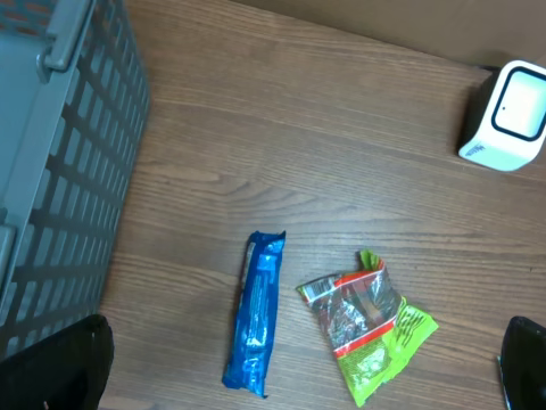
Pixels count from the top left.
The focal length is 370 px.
Q: Going to the green packet @ (377, 329) after the blue packet @ (246, 374), would the gripper head right or left?
a) right b) left
A: a
Q: To line the green packet @ (377, 329) up horizontally with the blue packet @ (246, 374) in the image, which way should it slide, right or left?
a) left b) right
A: a
Q: Nudging the basket @ (43, 89) so it sits nearer the image's vertical centre line means moving it which way, right or left?
a) right b) left
A: a
